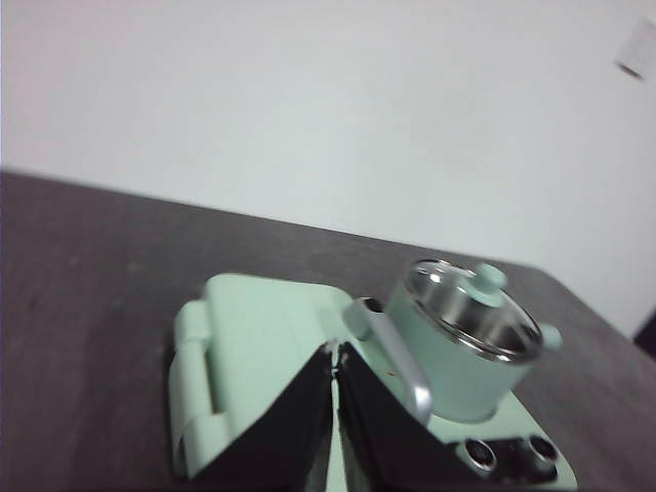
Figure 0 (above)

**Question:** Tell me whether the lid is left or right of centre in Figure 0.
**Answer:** right

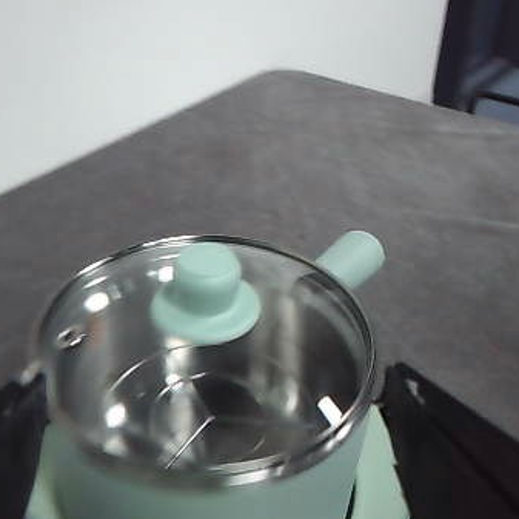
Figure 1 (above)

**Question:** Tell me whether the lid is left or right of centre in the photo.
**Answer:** left

